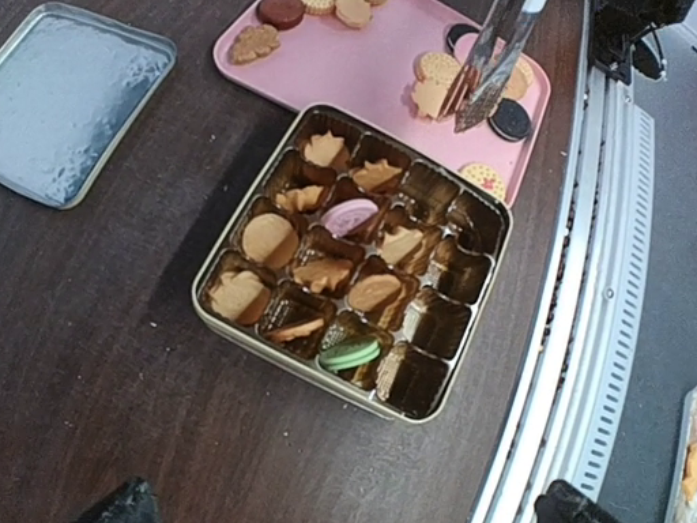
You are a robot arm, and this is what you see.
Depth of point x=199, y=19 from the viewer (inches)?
Roughly 15.5 inches.
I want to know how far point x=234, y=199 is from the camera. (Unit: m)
The camera is 0.355 meters from point x=234, y=199.
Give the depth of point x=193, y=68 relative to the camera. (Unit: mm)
Its depth is about 379 millimeters.
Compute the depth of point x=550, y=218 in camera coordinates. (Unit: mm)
I'd estimate 416 millimeters.
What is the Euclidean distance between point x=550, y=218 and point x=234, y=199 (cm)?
My estimate is 29.3 centimeters.
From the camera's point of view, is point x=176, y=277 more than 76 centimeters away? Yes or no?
No
